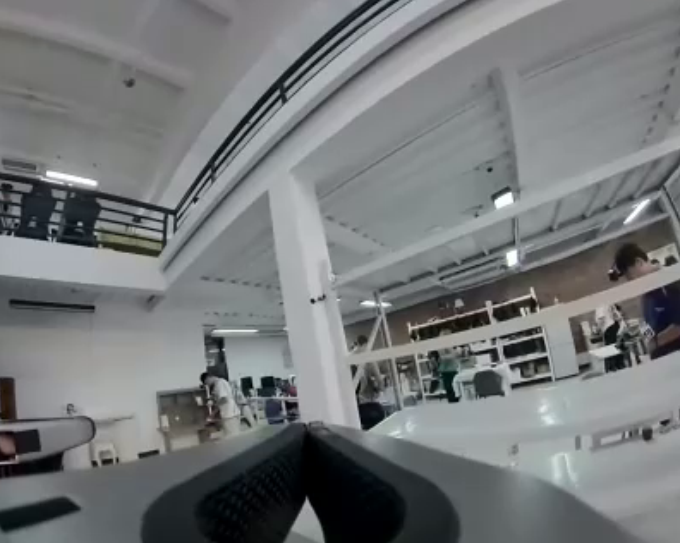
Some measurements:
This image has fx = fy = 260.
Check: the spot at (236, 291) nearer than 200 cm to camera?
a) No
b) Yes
a)
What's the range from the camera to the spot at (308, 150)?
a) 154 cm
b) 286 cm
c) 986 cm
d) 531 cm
a)
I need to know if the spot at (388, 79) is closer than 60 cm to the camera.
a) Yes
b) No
b)
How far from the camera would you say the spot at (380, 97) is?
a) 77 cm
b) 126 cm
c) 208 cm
b)
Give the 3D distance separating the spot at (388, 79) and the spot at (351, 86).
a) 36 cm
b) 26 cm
b)
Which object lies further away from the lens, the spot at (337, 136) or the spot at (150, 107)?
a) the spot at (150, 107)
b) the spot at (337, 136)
a)
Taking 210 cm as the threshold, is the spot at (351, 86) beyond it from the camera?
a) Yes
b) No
b)
